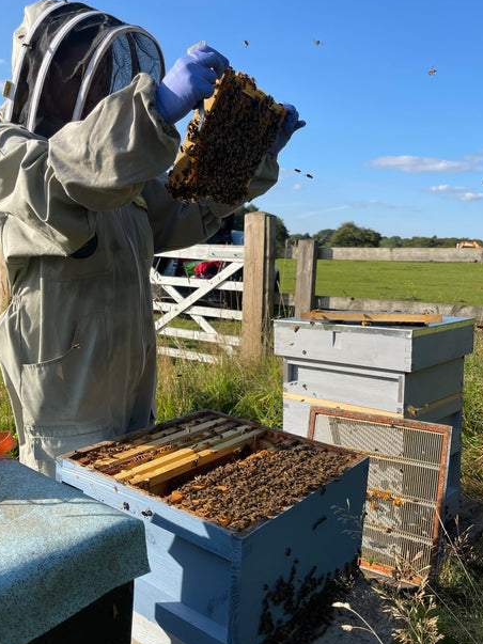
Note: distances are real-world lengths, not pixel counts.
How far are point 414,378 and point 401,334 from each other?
28 cm

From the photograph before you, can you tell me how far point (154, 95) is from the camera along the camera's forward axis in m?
1.77

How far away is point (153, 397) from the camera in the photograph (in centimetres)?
257

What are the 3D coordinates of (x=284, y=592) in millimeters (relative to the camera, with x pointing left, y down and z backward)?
(-124, 772, -1518)

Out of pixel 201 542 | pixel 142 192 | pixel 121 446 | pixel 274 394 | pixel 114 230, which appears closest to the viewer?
pixel 201 542

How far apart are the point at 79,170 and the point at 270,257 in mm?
4607

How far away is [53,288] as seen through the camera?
7.04ft

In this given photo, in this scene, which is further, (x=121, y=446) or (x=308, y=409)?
(x=308, y=409)

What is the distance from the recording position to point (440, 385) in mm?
3088

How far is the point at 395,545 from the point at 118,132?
7.77ft

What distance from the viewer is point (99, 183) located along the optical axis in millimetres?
1707

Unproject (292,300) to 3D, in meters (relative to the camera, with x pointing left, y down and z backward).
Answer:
(-0.59, -0.25, -6.24)

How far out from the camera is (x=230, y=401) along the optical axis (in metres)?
5.15

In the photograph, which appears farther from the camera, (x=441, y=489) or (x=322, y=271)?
(x=322, y=271)

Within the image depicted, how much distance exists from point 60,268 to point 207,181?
0.72 meters

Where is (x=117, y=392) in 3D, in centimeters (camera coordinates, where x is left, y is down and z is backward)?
(55, 31, -233)

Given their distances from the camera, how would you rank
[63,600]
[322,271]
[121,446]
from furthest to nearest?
[322,271] > [121,446] > [63,600]

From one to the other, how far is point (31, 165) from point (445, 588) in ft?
9.31

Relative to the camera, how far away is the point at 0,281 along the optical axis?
7029 mm

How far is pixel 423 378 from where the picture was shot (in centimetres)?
290

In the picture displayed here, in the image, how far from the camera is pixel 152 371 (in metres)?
2.54

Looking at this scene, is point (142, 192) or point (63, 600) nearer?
point (63, 600)

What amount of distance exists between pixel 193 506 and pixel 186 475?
0.36 m
